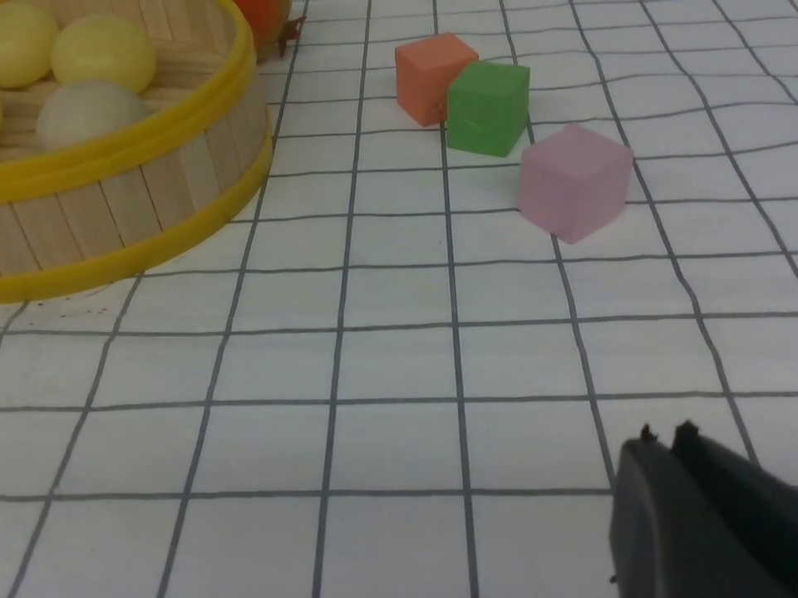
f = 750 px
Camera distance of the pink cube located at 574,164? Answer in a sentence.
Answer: Along the camera's viewing axis, the pink cube located at 574,164 is 33.5 centimeters out.
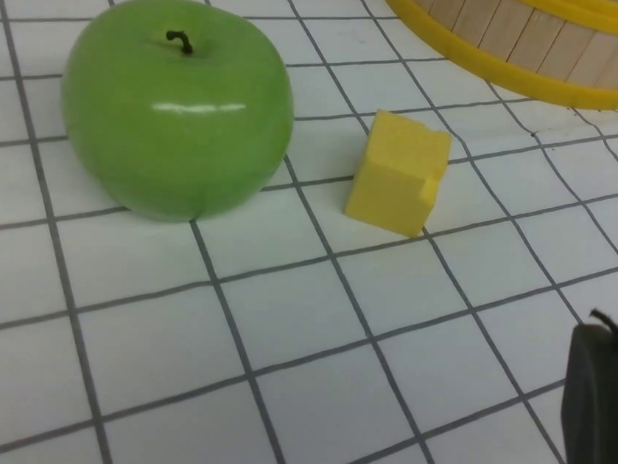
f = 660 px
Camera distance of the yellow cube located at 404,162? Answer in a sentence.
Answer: Along the camera's viewing axis, the yellow cube located at 404,162 is 26.5 centimeters out.
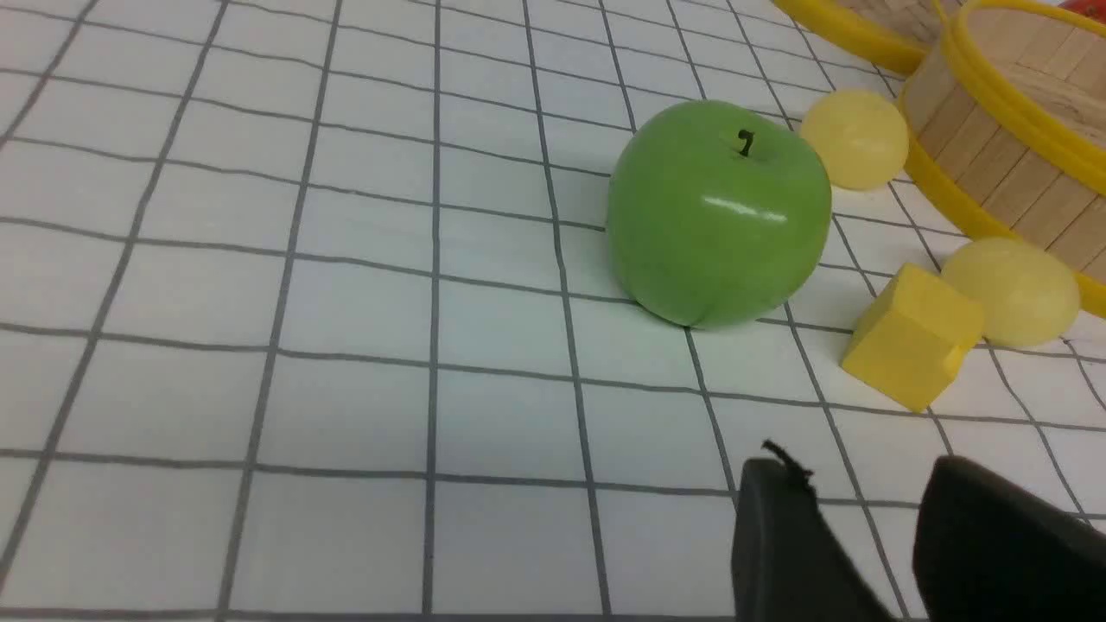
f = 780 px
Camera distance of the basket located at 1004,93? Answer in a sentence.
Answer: Along the camera's viewing axis, the basket located at 1004,93 is 37.6 centimeters out.
